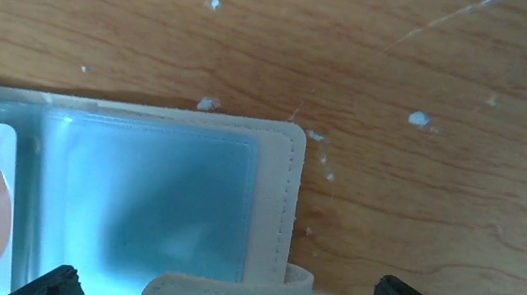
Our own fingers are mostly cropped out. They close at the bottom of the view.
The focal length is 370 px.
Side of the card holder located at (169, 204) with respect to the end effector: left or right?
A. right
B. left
B
